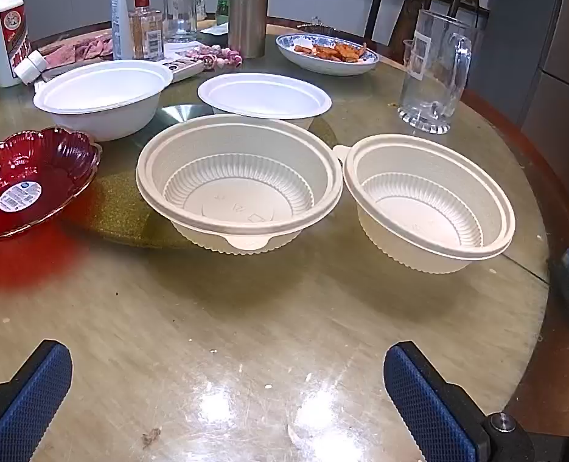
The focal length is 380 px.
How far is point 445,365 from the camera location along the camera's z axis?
25.1 cm

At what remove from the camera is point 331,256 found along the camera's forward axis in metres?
0.314

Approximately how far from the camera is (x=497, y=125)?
595 mm

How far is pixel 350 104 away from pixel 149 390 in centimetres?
47.4

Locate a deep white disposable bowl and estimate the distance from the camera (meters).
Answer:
(104, 96), 0.388 meters

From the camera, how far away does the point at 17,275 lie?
0.248 m

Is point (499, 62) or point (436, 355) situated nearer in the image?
point (436, 355)

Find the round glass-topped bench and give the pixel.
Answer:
(217, 321)

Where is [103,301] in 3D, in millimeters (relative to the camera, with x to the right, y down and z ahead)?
(-132, 53, 249)

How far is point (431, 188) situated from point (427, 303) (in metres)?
0.107

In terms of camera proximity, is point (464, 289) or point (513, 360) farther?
point (464, 289)

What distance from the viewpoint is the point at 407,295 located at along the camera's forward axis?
0.294 metres

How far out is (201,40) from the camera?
65.1 centimetres

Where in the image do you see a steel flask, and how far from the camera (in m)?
(249, 2), 0.523 m

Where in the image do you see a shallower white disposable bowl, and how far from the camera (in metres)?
(266, 96), 0.401 metres

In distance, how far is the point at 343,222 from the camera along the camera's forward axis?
1.136ft

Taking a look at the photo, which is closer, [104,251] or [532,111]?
[104,251]

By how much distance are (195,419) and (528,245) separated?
385 mm

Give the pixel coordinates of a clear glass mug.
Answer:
(436, 72)

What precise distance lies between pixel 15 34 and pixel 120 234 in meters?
0.449

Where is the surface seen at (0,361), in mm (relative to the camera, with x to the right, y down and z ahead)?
(-196, 94, 195)

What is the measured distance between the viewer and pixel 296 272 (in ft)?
0.972
